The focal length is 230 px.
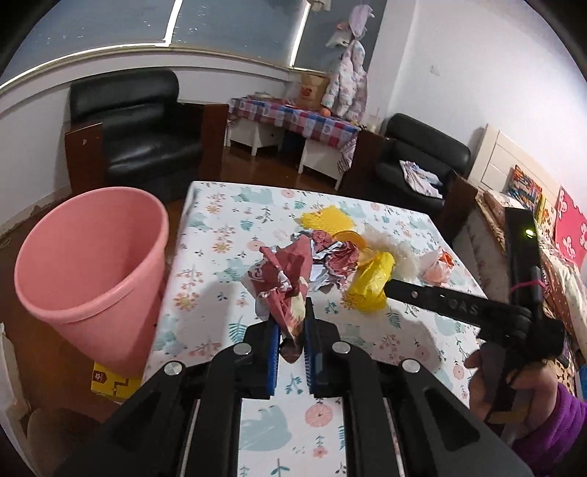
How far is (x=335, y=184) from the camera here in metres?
1.838

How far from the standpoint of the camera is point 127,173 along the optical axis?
2.516ft

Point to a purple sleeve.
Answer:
(561, 425)

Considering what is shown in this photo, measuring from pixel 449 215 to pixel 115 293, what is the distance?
162.2cm

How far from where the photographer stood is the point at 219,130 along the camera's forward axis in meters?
1.110

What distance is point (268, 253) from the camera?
0.389 ft

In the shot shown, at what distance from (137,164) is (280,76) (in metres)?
2.082

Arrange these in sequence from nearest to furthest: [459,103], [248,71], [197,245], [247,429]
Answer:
[247,429] → [197,245] → [459,103] → [248,71]

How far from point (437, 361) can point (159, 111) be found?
66.79 inches

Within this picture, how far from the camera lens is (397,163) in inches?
60.04

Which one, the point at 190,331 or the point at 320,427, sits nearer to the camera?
the point at 320,427

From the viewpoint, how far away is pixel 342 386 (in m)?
0.062

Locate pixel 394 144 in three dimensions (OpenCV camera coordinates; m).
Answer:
(0.847, -0.869, 1.604)

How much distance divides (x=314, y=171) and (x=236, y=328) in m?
1.963

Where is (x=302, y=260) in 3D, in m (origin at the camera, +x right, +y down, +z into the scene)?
(0.005, 0.006, 0.118)

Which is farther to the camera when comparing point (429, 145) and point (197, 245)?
point (429, 145)

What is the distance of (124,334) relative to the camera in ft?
0.584

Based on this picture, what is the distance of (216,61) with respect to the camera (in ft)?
4.412
